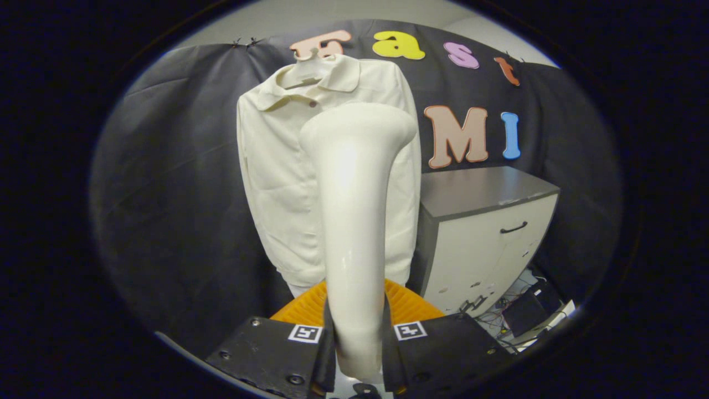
Question: By what amount is the cream collared button-front shirt at (271, 183) deeper than the smooth cream-white plastic garment steamer at (354, 221)?
Answer: roughly 0.266 metres

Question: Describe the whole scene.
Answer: A gripper holds a smooth, glossy white object with a flared top in front of a cream collared shirt hanging against a black cloth backdrop. Colourful letters are fixed to the backdrop, and a cabinet with a dark grey top and a pale front stands to the right. Some cables and a dark device lie on the floor beside it.

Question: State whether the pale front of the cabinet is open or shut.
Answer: Shut.

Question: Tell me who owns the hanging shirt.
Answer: Can't tell from the photo.

Question: Is the surface at (407, 193) nearer the camera than the surface at (469, 164) is? Return a boolean.
Answer: true

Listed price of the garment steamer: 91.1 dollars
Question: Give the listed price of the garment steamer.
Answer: 91.1 dollars

